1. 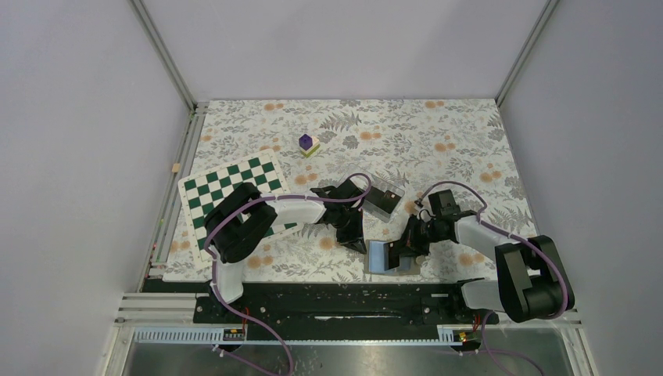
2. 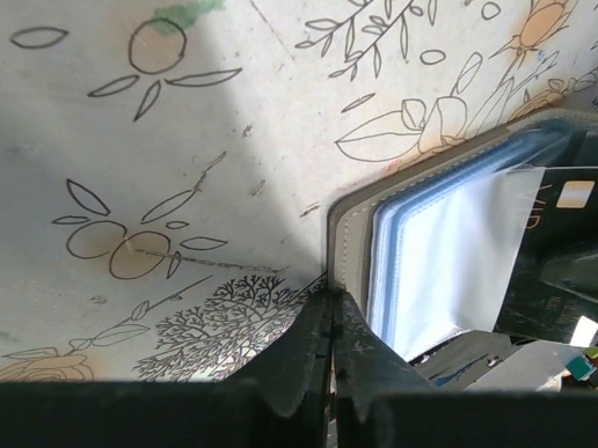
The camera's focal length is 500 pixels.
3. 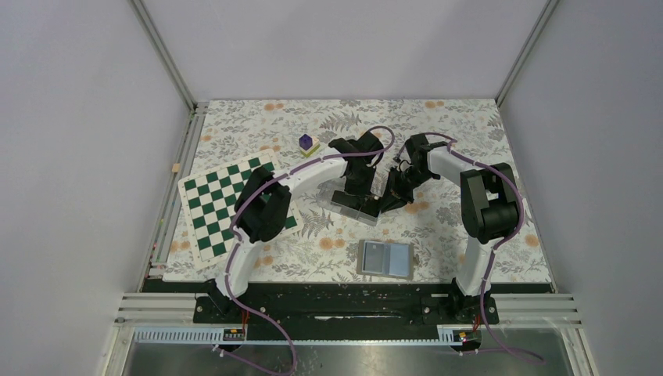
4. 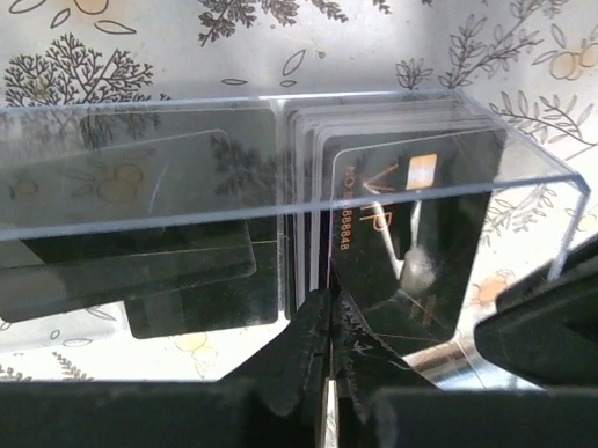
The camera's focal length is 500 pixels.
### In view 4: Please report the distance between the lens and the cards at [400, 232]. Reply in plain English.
That's 15 cm.

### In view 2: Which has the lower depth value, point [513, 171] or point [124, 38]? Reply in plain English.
Going with point [124, 38].

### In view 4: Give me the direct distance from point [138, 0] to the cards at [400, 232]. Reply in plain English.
I get 9 cm.

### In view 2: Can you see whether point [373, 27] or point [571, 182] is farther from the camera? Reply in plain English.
That's point [571, 182].

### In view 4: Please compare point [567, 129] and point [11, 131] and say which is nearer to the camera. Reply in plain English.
Point [11, 131], it seems.

